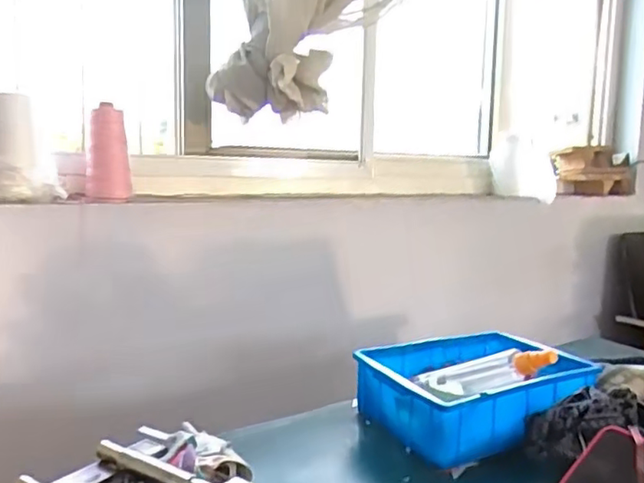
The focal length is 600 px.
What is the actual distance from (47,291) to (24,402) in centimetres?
17.3

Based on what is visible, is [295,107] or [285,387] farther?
[285,387]

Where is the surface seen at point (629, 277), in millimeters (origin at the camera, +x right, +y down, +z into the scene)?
(918, 109, 1787)

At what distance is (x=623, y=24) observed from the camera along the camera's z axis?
6.151 feet

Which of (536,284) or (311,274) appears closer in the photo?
(311,274)

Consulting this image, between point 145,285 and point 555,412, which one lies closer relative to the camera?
point 555,412

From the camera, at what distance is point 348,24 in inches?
49.67

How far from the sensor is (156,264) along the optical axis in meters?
1.017

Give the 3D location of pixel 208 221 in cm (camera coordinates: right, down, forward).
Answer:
(-20.5, -3.5, 107.9)

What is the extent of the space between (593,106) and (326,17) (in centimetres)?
117.7

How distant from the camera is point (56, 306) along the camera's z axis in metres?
0.952

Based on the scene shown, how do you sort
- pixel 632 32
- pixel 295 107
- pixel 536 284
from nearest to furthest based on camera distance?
pixel 295 107 → pixel 536 284 → pixel 632 32

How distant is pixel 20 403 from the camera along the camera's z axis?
92.1 cm

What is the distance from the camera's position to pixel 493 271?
154.7 centimetres

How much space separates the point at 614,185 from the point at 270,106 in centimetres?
120.1

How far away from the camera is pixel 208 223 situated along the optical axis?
107.9 cm

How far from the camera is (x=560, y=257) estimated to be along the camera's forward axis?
1.595 meters

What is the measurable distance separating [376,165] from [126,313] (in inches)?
26.79

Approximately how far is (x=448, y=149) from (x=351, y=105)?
42.3 cm

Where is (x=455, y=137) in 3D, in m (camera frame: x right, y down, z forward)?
(0.379, -0.294, 1.697)

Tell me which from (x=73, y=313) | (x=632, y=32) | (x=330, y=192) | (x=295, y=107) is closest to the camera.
(x=73, y=313)

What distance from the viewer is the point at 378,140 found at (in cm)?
147.2

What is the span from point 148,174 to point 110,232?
15.2 cm
